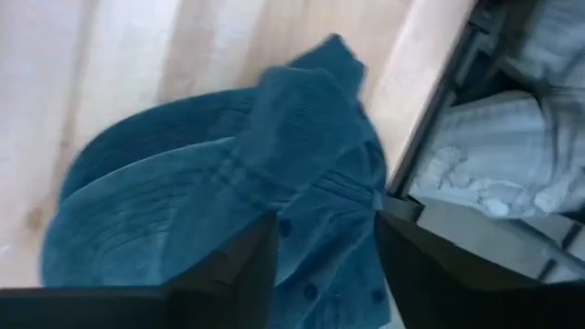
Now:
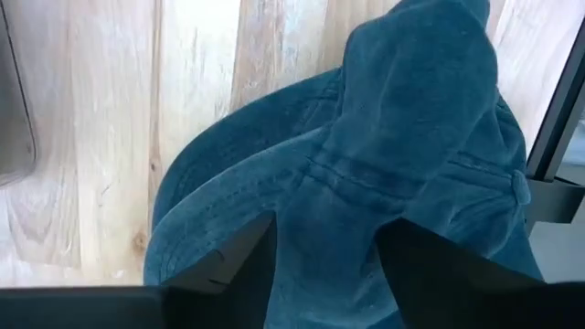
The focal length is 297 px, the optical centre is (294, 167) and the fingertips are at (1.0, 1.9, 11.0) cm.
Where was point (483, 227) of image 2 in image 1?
[347, 230]
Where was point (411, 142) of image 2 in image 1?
[291, 163]
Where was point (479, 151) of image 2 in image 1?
[349, 173]
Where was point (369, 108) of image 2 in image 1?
[266, 132]
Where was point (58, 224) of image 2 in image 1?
out of view
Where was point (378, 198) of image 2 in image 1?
[261, 199]
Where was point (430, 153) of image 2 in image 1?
[303, 172]
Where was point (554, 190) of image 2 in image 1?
[405, 207]
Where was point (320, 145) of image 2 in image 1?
[228, 152]
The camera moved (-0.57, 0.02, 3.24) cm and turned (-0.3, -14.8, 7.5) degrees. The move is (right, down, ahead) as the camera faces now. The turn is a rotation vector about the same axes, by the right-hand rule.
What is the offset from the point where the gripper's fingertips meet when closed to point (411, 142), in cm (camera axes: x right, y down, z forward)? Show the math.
Same point in image 1: (291, 163)
Lens distortion: small
Corrected for the turn = (291, 163) rotated by (0.3, 14.8, -7.5) degrees = (368, 157)
Parallax in x = 368 − 411 = -43 px
Pixels from centre = 368 − 294 = 74 px
Depth = (focal length × move right − pixels from centre × move ahead) / parallax = (297 × (-0.57) − 74 × 3.24) / (-43) = (-169.29 − 239.76) / (-43) = -409.05 / (-43) = 9.5 cm
Right of the camera = (x − centre x) × depth / focal length = (411 − 294) × 9.5 / 297 = 3.7 cm
Down from the camera = (y − centre y) × depth / focal length = (142 − 167) × 9.5 / 297 = -0.8 cm
Offset = (right, down, depth) − fingertips = (3.7, -0.8, 9.5) − (1.0, 1.9, 11.0) = (2.7, -2.7, -1.5) cm
Between the fingers? no
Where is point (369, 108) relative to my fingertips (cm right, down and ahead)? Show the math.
Same point in image 1: (266, 132)
Lens distortion: small
Corrected for the turn = (266, 132) rotated by (0.3, 14.8, -7.5) degrees = (339, 129)
Parallax in x = 339 − 369 = -30 px
Pixels from centre = 339 − 294 = 45 px
Depth = (focal length × move right − pixels from centre × move ahead) / parallax = (297 × (-0.57) − 45 × 3.24) / (-30) = (-169.29 − 145.8) / (-30) = -315.09 / (-30) = 10.5 cm
Right of the camera = (x − centre x) × depth / focal length = (369 − 294) × 10.5 / 297 = 2.7 cm
Down from the camera = (y − centre y) × depth / focal length = (108 − 167) × 10.5 / 297 = -2.1 cm
Offset = (right, down, depth) − fingertips = (2.7, -2.1, 10.5) − (1.0, 1.9, 11.0) = (1.7, -4.0, -0.5) cm
Between the fingers? no
